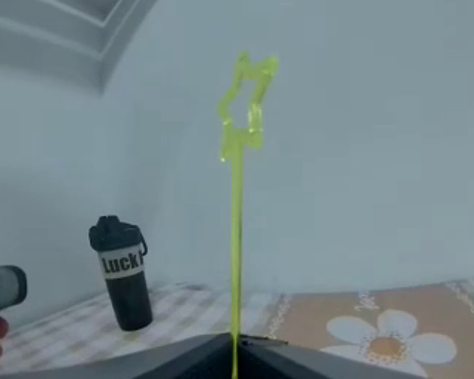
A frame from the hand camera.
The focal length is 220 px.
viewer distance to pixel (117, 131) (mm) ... 690
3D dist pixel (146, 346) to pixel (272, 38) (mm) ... 666
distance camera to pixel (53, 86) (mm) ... 593
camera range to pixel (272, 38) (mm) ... 479
